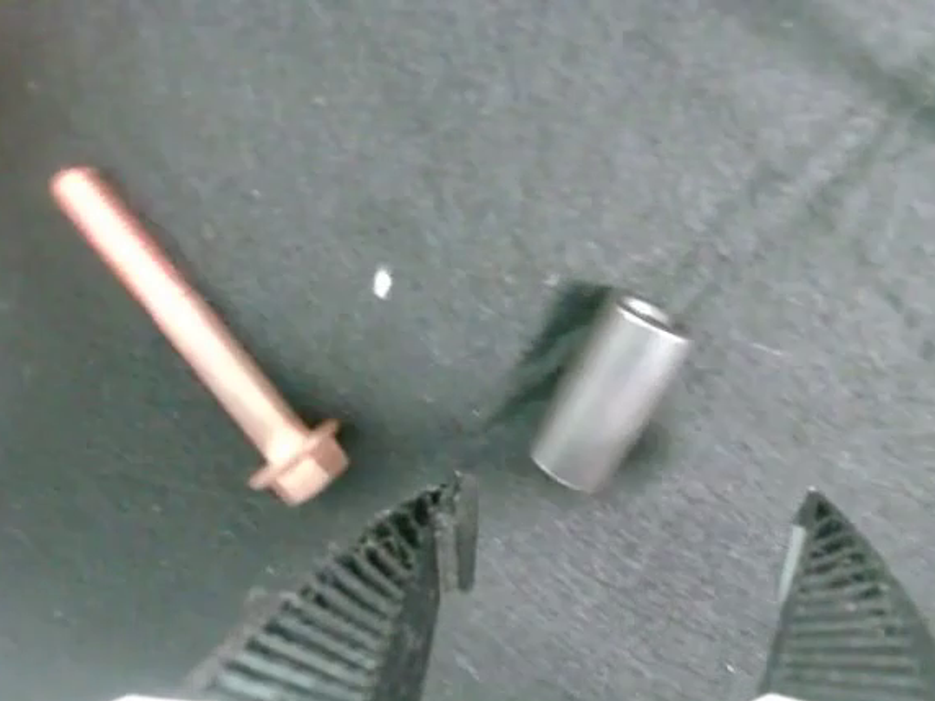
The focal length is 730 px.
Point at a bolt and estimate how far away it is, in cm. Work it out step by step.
Pixel: (196, 337)
Edges: (60, 210), (326, 487)
Size in pixels = √((326 − 60)² + (487 − 210)²) = 384 px
Actual size ≈ 8.3 cm
Distance = focal length × actual size / size in pixels = 730 × 8.3 / 384 = 15.8 cm
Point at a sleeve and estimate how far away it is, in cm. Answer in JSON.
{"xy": [612, 394], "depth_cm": 15.6}
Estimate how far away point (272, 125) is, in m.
0.15
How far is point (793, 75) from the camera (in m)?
0.13
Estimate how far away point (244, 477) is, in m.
0.18
